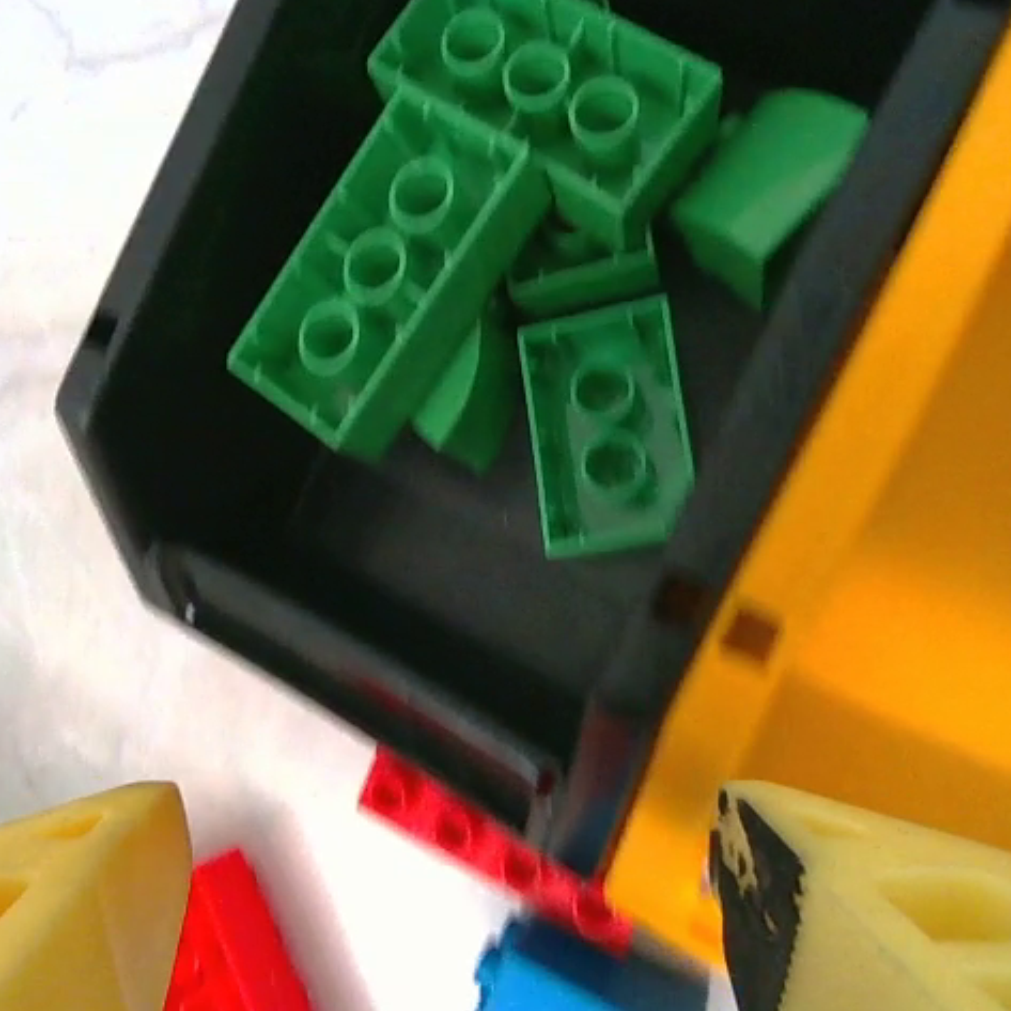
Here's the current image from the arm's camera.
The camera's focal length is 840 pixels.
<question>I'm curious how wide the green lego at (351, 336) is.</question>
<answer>Around 3.6 centimeters, I'd say.</answer>
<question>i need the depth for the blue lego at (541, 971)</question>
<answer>I'd estimate 15.9 centimeters.</answer>
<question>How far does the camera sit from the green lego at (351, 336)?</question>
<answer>It's 16.8 centimeters away.</answer>
